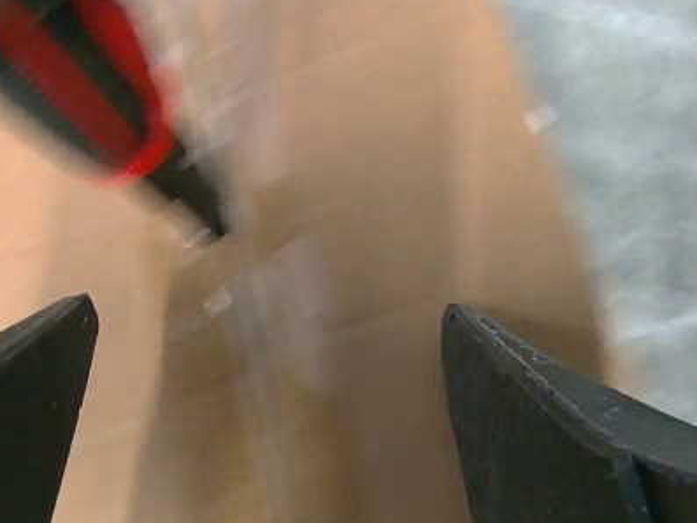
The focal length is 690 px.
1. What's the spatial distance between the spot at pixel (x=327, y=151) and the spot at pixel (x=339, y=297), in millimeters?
Around 36 mm
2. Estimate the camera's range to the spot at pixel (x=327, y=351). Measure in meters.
Around 0.161 m
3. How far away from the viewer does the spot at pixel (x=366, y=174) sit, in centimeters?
Around 16.6 cm
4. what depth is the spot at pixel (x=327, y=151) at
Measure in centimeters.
Around 16.9 cm
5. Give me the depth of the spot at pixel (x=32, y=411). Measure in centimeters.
Around 11.3 cm
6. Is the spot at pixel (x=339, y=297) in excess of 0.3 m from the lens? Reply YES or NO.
NO
